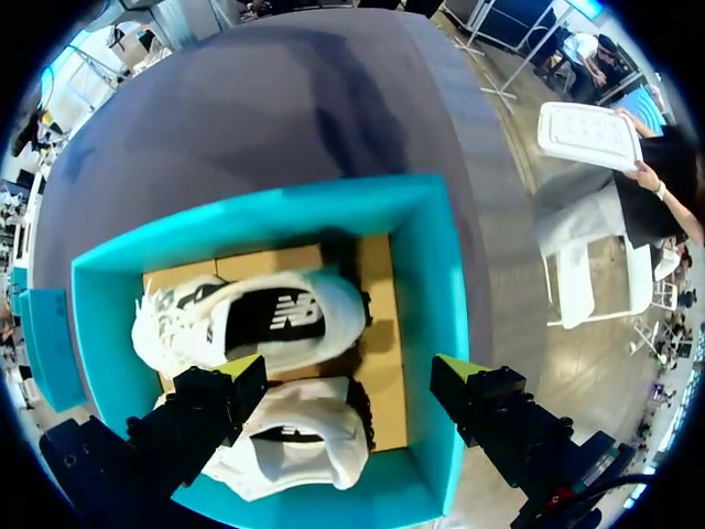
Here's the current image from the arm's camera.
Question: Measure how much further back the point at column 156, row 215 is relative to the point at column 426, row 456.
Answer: 8.3 cm.

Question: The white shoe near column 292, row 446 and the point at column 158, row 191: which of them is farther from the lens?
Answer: The point at column 158, row 191.

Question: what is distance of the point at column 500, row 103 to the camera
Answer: 117.0 cm.

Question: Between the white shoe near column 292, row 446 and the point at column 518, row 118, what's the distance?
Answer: 217.7 cm.

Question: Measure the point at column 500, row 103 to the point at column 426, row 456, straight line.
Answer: 209.1 cm.

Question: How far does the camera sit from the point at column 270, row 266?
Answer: 25.2 cm.

